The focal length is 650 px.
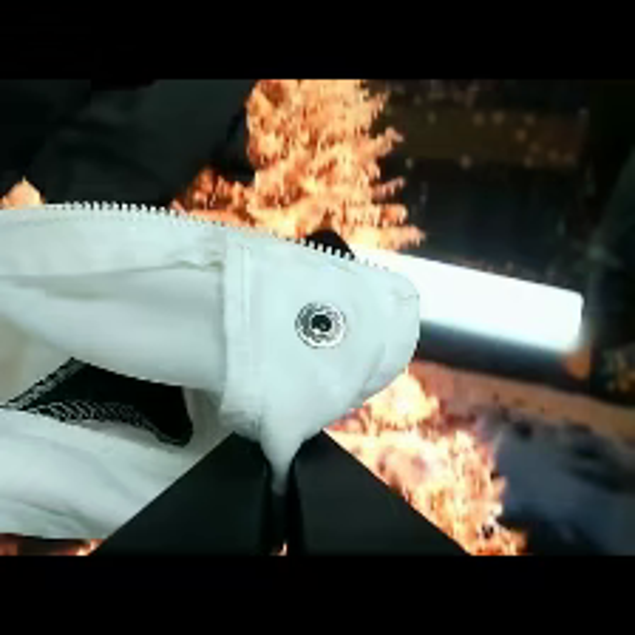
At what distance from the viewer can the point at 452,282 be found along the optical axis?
608 millimetres

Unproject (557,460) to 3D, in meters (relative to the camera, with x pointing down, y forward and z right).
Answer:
(0.094, 0.563, 0.243)

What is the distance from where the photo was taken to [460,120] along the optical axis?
65.2 centimetres

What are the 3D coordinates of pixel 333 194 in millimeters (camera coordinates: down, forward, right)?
(-155, 635, 56)

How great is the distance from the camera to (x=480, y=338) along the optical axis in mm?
593

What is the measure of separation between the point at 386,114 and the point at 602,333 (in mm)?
296

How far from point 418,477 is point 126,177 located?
0.388 m

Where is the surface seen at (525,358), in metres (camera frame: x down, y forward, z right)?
(0.005, 0.587, 0.226)

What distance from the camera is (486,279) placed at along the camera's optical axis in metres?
0.608

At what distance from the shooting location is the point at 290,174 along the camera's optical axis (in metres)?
0.643

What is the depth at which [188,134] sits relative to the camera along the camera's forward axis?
0.625 m

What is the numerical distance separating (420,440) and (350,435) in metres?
0.062

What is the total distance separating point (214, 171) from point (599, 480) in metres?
0.455

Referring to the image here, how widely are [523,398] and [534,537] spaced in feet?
0.389

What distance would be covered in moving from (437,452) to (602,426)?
14.5 cm

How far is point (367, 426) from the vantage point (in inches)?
22.62

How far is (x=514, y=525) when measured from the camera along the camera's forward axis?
1.803 feet

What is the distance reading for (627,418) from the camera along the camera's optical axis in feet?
1.867
